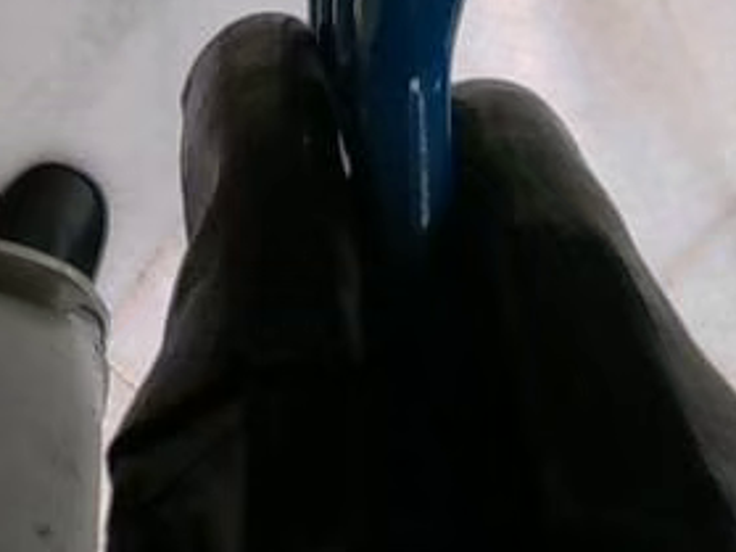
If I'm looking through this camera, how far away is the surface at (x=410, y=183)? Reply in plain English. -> The surface at (x=410, y=183) sits about 0.072 meters away.
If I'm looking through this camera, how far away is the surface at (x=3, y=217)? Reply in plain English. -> The surface at (x=3, y=217) sits about 0.577 meters away.
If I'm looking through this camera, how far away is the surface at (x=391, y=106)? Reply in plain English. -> The surface at (x=391, y=106) sits about 0.070 meters away.
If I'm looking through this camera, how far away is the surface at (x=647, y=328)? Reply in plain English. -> The surface at (x=647, y=328) sits about 0.066 meters away.
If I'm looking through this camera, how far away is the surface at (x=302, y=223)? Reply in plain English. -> The surface at (x=302, y=223) sits about 0.067 meters away.
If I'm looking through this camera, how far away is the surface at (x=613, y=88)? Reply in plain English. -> The surface at (x=613, y=88) sits about 0.674 meters away.
